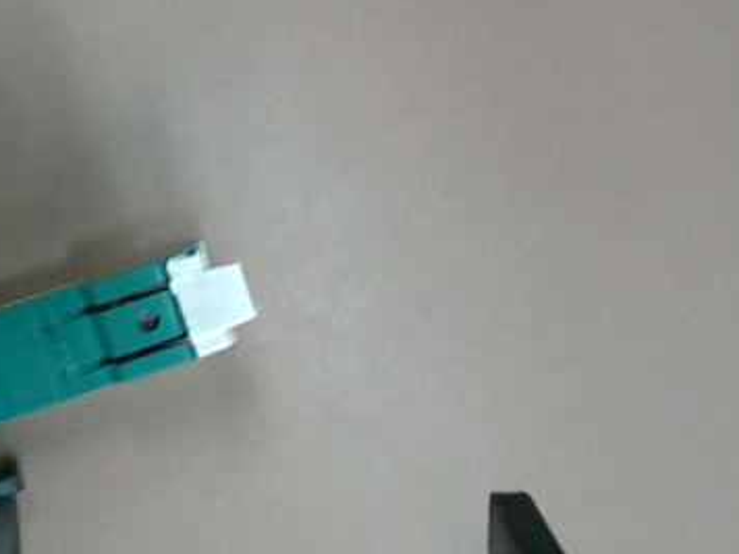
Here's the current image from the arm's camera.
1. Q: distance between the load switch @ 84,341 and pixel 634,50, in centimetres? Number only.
29.3
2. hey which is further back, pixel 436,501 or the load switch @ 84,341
pixel 436,501
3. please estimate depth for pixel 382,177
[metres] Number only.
0.374
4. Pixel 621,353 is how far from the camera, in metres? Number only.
0.411
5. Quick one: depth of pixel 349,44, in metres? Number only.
0.365
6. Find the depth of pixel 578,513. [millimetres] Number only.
412
